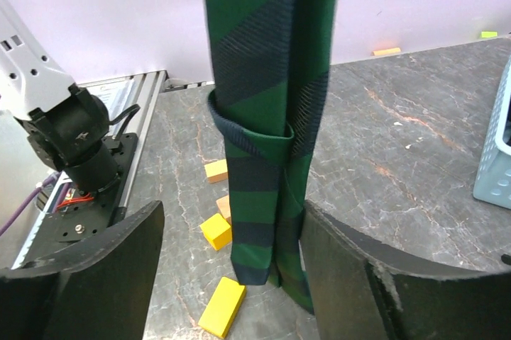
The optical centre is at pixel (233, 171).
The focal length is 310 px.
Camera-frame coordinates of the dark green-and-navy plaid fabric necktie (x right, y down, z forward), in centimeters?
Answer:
0.9, -3.5, 7.7
